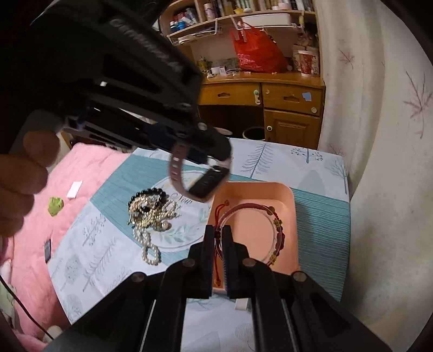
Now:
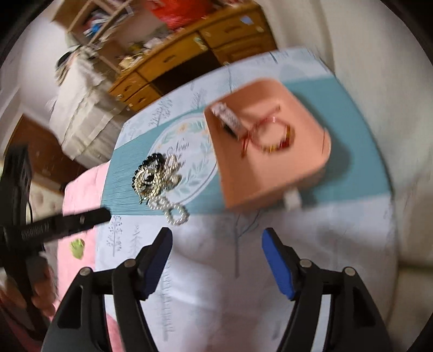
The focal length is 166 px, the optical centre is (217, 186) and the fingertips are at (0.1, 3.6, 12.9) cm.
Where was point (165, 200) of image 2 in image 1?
[148, 237]
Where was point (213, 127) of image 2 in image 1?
[217, 202]
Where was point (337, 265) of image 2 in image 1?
out of view
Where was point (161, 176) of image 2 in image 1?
[155, 214]
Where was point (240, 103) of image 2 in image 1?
[253, 193]
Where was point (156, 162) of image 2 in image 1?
[158, 197]
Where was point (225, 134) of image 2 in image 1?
[224, 215]
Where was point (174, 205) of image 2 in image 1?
[153, 247]
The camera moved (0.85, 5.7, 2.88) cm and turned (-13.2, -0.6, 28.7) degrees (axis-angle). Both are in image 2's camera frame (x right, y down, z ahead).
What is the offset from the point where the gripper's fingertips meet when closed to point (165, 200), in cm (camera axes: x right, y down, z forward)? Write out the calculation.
In image 1: (148, 237)
Lens distortion: too large to triangulate
Estimated depth ≈ 28.6 cm
Right of the camera ≈ -9.2 cm
Down from the camera ≈ 2.6 cm
Offset = (right, down, depth) − fingertips = (-9.2, 2.6, 28.6) − (0.1, 3.6, 12.9) = (-9.3, -1.0, 15.7) cm
Between the fingers? no
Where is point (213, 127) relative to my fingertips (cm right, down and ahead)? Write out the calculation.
In image 1: (217, 202)
Lens distortion: too large to triangulate
Estimated depth ≈ 24.2 cm
Right of the camera ≈ -0.6 cm
Down from the camera ≈ -8.9 cm
Offset = (right, down, depth) − fingertips = (-0.6, -8.9, 24.2) − (0.1, 3.6, 12.9) = (-0.7, -12.5, 11.3) cm
Between the fingers? no
